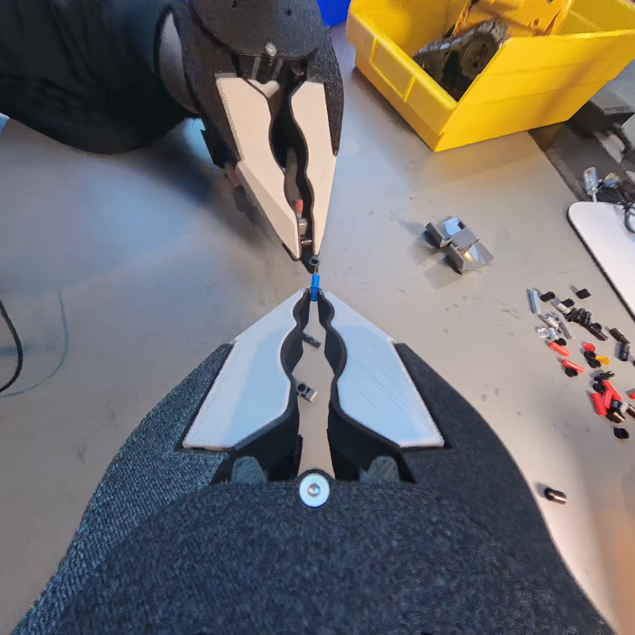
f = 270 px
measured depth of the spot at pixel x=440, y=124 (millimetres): 273
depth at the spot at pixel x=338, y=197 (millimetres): 259
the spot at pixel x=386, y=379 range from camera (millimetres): 81
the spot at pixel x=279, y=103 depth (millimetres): 173
